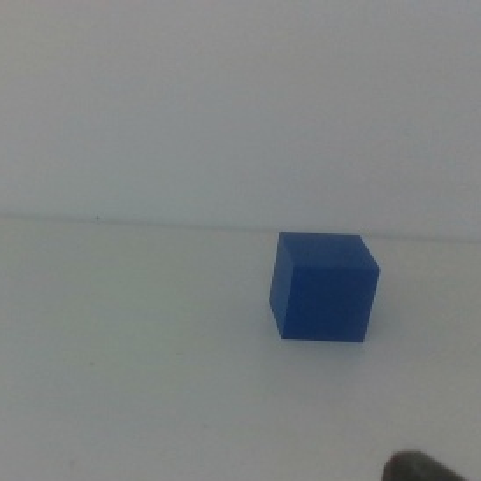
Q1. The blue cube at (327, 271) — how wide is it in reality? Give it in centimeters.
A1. 6.0 centimeters

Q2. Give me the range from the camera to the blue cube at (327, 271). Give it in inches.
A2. 18.2 inches

